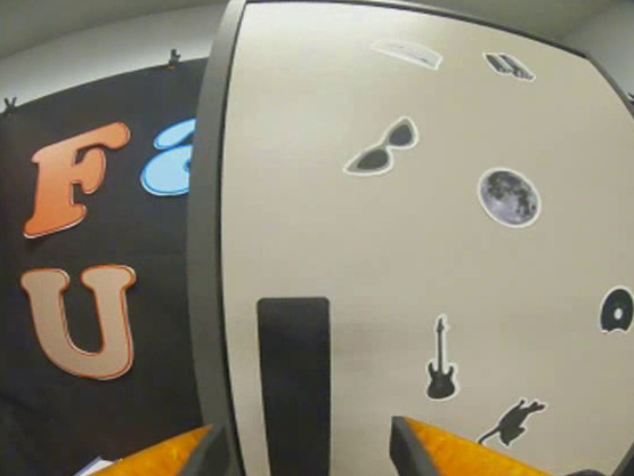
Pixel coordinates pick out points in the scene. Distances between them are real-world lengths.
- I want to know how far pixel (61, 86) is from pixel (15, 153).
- 374mm
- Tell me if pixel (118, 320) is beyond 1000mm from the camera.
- no
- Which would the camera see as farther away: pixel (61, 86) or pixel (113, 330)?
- pixel (61, 86)
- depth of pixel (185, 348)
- 719mm
